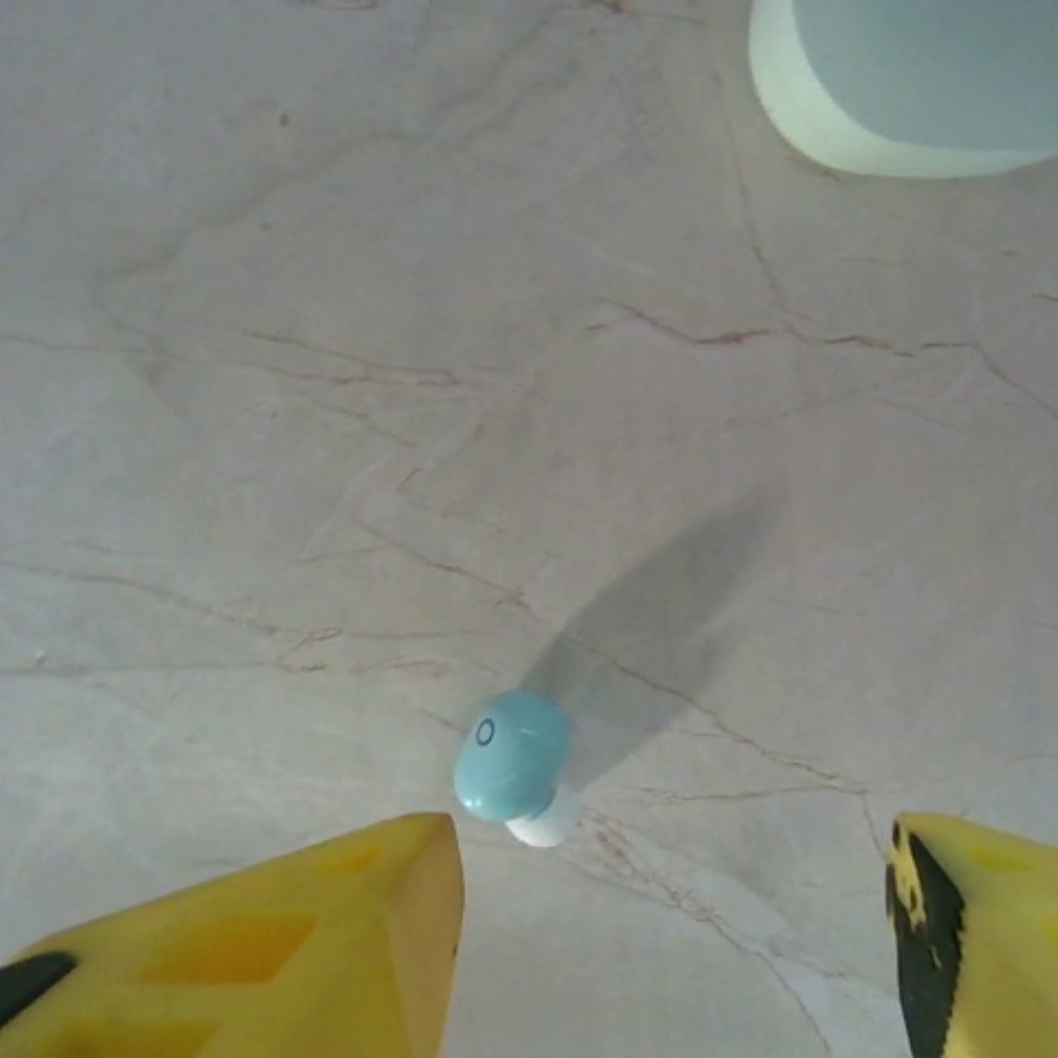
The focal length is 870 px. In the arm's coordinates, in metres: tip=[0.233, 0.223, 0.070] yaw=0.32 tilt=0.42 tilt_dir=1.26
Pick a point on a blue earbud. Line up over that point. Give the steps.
Blue earbud: pixel (512, 761)
Where the gripper would land: (584, 695)
Error right in the image ≈ -0.013 m
Error up in the image ≈ -0.005 m
Image right, in the arm's axes = (cos(yaw), sin(yaw)) = (cos(0.32), sin(0.32)) = (0.949, 0.315)
Image up, in the arm's axes = (-sin(yaw), cos(yaw)) = (-0.315, 0.949)
Move = error right · image right + error up · image up = -0.013 · (0.949, 0.315) + (-0.005) · (-0.315, 0.949) = (-0.011, -0.009) m
Goal = tip + move = (0.233, 0.223) + (-0.011, -0.009) = (0.222, 0.214) m
Length of the move = √((-0.011)² + (-0.009)²) = 0.014 m
Lined up to begin with (within 0.02 m)? 0.014 < 0.02, so yes
